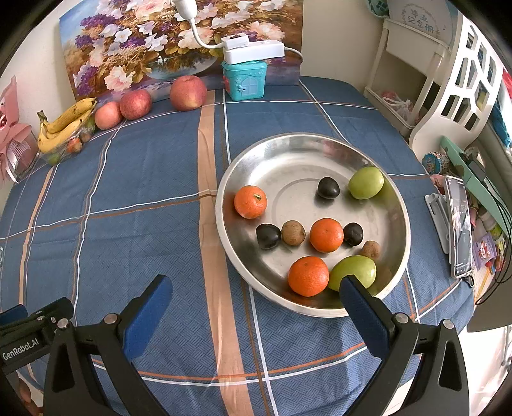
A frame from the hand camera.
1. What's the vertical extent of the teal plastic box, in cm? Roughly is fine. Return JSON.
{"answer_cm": 8}
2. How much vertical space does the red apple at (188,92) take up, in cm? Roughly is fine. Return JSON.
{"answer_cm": 6}
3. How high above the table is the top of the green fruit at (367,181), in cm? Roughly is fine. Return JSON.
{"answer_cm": 4}
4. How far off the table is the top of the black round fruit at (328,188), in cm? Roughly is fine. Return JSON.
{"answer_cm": 2}
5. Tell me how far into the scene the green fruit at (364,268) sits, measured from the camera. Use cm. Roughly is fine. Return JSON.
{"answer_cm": 16}
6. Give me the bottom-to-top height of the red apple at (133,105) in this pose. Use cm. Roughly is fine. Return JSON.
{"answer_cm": 6}
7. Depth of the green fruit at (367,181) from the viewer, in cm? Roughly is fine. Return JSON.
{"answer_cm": 21}
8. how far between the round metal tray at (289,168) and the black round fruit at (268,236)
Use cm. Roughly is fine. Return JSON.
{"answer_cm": 11}
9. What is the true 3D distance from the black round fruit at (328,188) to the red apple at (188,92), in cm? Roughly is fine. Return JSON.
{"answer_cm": 30}
